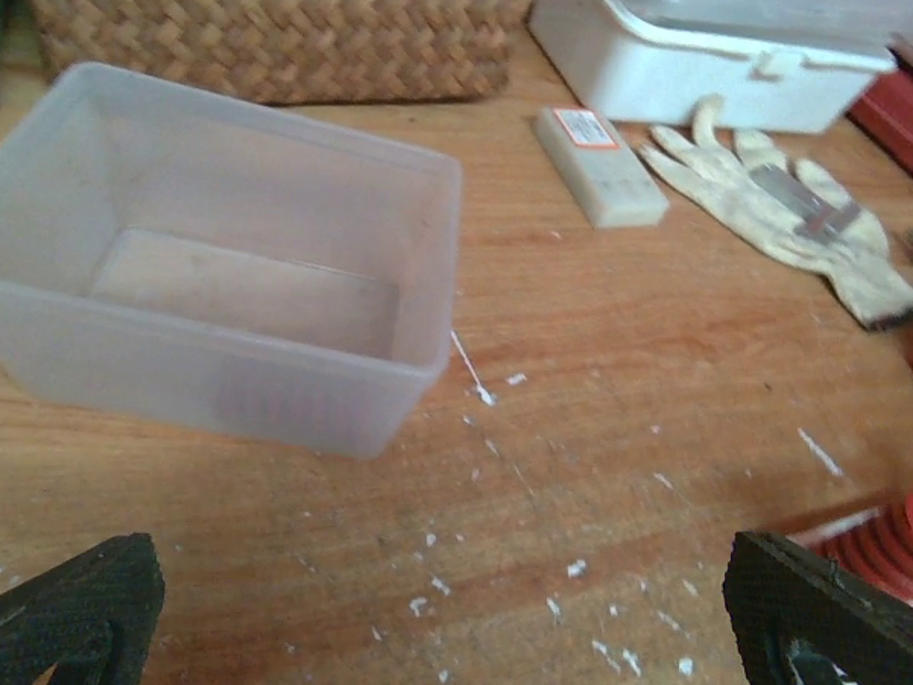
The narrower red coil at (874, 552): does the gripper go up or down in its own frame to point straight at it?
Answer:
down
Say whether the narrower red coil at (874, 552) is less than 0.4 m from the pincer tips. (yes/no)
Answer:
yes
